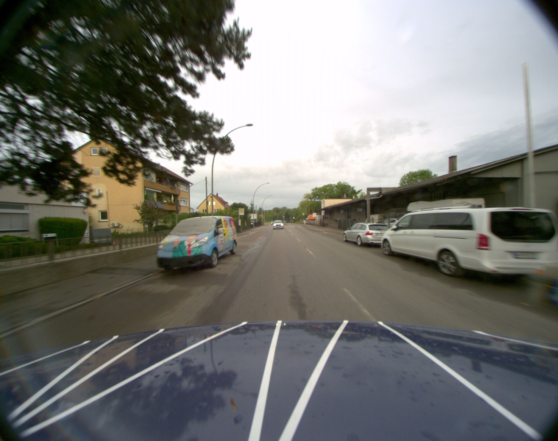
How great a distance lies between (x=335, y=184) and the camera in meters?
69.9

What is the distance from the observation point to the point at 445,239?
5.44m

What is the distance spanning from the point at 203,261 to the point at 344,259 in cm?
558

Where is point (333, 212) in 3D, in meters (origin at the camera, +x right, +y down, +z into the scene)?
(14.26, -2.71, 52.36)

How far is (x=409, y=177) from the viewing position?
144 feet

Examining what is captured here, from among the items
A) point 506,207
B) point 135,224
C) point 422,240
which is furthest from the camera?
point 135,224

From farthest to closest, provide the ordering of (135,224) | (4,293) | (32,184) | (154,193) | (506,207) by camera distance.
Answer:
1. (154,193)
2. (135,224)
3. (506,207)
4. (32,184)
5. (4,293)

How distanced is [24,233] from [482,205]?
3145 cm

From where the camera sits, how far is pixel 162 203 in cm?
2853

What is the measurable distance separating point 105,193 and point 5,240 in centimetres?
1510

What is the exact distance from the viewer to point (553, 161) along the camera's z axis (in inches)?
478

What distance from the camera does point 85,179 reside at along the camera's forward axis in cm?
711

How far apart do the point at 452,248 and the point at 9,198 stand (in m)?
22.9

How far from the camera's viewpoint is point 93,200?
306 inches

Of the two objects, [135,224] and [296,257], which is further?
[135,224]

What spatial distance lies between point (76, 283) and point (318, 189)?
7478cm

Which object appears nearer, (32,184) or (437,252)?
(437,252)

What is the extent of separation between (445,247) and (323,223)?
3641 cm

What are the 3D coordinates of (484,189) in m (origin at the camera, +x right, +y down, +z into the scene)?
(15.29, -2.49, 14.66)

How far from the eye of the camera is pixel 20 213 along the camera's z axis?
12826 millimetres

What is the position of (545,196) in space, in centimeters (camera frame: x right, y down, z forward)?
(1654, -166, 1220)

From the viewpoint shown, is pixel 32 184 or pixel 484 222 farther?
pixel 32 184

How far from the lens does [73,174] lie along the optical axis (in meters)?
7.16
